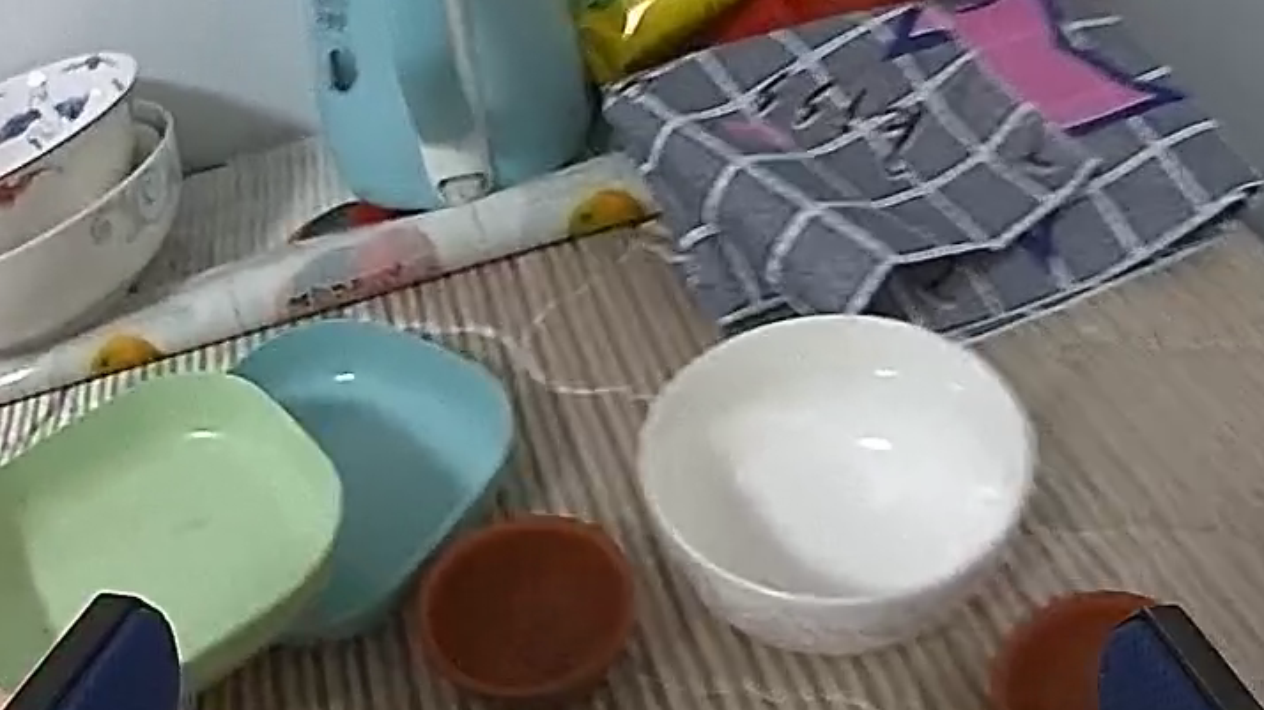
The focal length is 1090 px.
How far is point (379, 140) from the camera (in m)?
0.532
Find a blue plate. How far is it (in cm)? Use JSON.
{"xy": [415, 429], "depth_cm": 43.2}
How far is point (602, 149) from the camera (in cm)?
57.7
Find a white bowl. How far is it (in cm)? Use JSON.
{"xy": [838, 468], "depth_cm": 37.5}
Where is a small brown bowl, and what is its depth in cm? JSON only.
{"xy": [523, 611], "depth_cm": 35.8}
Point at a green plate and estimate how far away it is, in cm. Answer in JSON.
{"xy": [188, 500], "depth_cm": 37.9}
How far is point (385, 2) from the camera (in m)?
0.441
